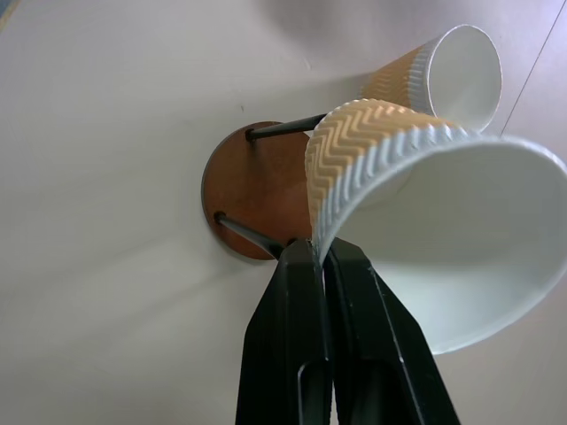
(1) Camera-to-point at (460, 270) range?
(A) 12 centimetres
(B) 7 centimetres
Solution: (A) 12 centimetres
(2) Camera-to-point at (243, 90) range?
(A) 26 centimetres
(B) 40 centimetres
Solution: (A) 26 centimetres
(3) Camera-to-point at (517, 80) range?
(A) 40 centimetres
(B) 64 centimetres
Solution: (A) 40 centimetres
